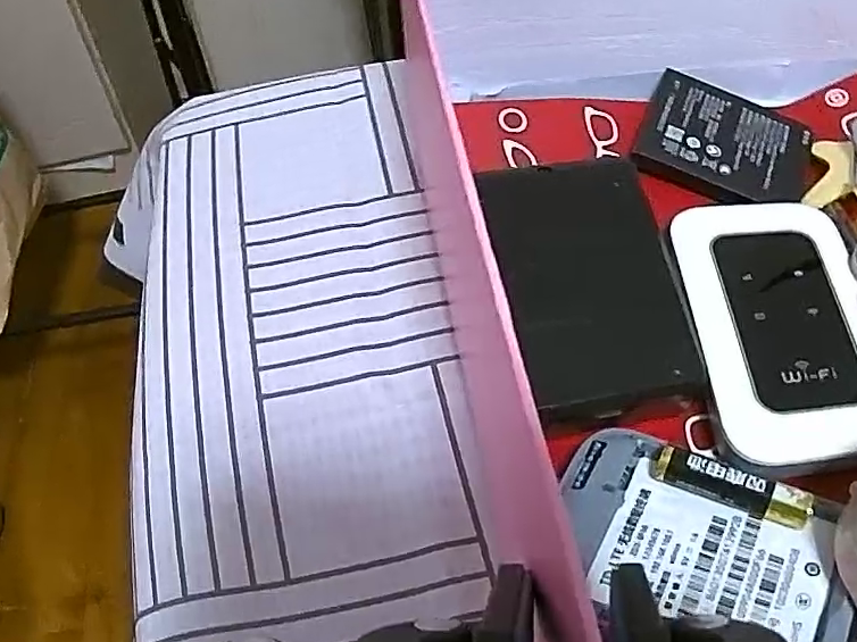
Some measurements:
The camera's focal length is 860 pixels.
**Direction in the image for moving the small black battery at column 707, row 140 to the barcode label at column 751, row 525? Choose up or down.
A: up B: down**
B

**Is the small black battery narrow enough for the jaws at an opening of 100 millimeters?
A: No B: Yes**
B

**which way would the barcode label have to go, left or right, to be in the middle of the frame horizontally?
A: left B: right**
A

